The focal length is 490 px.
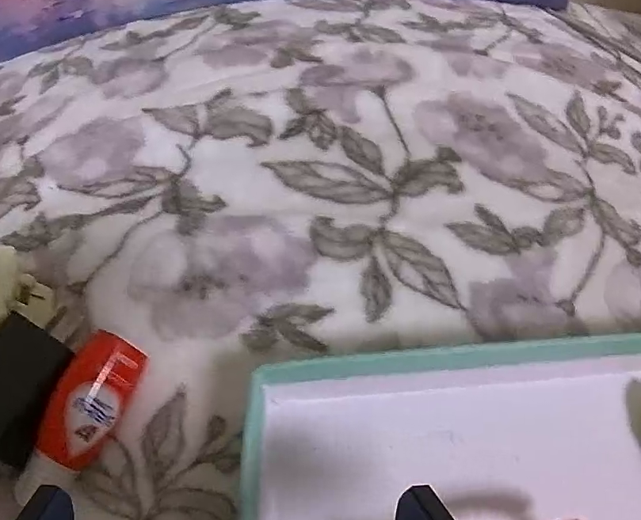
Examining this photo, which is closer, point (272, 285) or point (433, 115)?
point (272, 285)

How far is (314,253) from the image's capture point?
8.01 inches

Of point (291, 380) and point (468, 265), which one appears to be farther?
point (468, 265)

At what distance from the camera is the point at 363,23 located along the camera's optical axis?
312mm

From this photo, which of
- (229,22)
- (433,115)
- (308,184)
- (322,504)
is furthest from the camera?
(229,22)

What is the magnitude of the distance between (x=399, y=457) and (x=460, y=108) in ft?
0.629

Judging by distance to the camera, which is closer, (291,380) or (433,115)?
(291,380)

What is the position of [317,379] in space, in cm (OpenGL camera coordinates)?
(-0.1, -3.9, -15.6)

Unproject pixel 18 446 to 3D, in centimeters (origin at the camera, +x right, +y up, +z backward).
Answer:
(-10.7, -6.4, -13.9)

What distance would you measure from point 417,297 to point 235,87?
16.2 cm

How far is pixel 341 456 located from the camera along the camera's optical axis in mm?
157

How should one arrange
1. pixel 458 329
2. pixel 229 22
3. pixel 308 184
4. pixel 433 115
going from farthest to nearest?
pixel 229 22 > pixel 433 115 > pixel 308 184 > pixel 458 329

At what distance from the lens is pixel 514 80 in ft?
0.905

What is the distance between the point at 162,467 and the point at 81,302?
0.274 feet

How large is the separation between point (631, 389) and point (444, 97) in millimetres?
179

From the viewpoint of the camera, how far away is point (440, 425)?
0.535 ft

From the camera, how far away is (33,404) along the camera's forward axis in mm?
144

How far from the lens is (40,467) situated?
0.452 ft

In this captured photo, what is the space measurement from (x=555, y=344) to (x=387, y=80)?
0.181m

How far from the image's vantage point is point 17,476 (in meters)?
0.150

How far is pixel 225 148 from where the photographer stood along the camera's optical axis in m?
0.240

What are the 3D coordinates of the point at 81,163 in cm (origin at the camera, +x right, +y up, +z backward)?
(-12.2, 5.6, -23.3)

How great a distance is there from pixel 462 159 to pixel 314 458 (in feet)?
0.531
